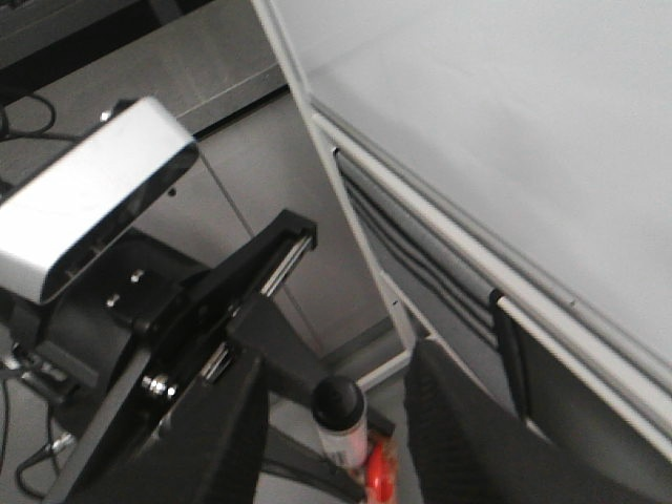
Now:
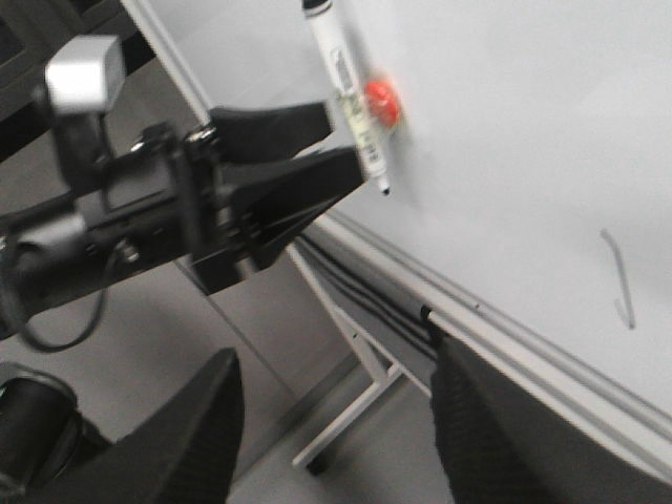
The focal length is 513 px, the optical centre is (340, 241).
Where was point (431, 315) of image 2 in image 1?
[501, 300]
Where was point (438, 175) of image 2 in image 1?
[573, 154]
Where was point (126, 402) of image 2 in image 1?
hidden
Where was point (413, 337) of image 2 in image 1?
[470, 318]
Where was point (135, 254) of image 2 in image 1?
moved
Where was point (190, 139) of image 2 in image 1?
moved
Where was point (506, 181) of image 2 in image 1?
out of view
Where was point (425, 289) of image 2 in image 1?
[506, 273]
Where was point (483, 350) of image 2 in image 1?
[557, 348]
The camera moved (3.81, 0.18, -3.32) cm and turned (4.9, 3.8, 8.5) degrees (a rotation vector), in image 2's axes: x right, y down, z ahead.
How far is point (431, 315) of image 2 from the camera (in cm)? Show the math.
Same point in image 1: (501, 300)
Lens distortion: small
Without the rotation = (501, 300) rotated by (-4.9, -3.8, -8.5) degrees = (476, 321)
Parallax in x = 476 - 431 = 45 px
Pixels from centre = 476 - 340 = 136 px
Depth = (focal length * move right - pixels from centre * move ahead) / parallax = (513 * 3.81 - 136 * (-3.32)) / 45 = (1954.53 - (-451.52)) / 45 = 2406.05 / 45 = 53.5 cm
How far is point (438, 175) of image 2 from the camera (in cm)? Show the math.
Same point in image 1: (573, 154)
Lens distortion: small
Without the rotation = (573, 154) rotated by (-4.9, -3.8, -8.5) degrees = (519, 171)
Parallax in x = 519 - 438 = 81 px
Pixels from centre = 519 - 340 = 179 px
Depth = (focal length * move right - pixels from centre * move ahead) / parallax = (513 * 3.81 - 179 * (-3.32)) / 81 = (1954.53 - (-594.28)) / 81 = 2548.81 / 81 = 31.5 cm
